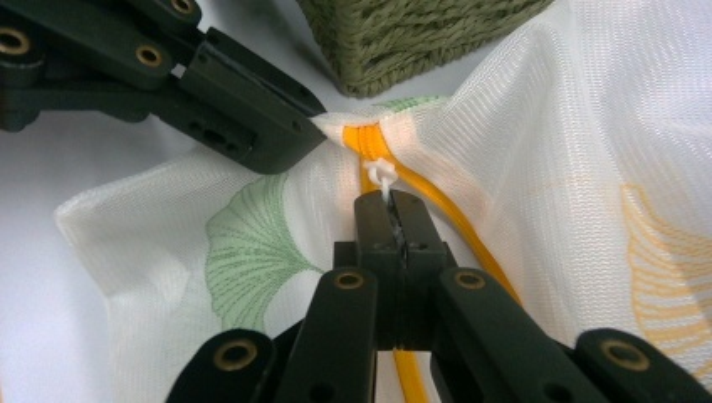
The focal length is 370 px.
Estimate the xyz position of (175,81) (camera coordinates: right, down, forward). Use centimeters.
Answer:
(-4.2, -2.8, 8.5)

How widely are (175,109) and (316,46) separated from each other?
7.1 centimetres

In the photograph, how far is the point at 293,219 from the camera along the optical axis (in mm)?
118

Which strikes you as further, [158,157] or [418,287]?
[158,157]

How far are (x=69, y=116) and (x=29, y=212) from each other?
37 mm

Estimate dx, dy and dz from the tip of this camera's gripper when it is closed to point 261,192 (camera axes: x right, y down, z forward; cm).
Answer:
(-4.0, -0.9, 0.8)

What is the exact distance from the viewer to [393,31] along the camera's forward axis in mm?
108

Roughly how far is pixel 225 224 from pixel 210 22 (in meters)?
0.084

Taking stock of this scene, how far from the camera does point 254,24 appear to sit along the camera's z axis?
0.143 meters

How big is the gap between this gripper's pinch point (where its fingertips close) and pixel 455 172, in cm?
2.7

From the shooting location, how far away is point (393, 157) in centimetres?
9.8

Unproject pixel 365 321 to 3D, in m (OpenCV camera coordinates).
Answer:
(0.002, 0.019, 0.057)

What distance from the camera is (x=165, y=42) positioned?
92 millimetres

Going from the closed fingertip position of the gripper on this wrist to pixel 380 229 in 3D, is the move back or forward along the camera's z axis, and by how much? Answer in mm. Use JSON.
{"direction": "back", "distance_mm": 35}

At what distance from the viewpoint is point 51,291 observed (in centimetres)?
11.7

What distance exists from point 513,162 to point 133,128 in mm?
132

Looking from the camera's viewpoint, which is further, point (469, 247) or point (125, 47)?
point (469, 247)

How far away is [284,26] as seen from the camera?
5.58 inches

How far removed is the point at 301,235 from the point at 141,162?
65mm

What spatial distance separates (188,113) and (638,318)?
132 mm

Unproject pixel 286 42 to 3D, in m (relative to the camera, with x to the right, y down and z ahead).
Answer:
(-0.027, -0.061, 0.140)

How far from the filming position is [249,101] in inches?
3.53

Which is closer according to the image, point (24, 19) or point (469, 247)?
point (24, 19)

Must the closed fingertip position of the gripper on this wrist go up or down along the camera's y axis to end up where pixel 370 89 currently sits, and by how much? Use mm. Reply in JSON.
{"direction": "up", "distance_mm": 45}

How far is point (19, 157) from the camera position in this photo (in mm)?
131
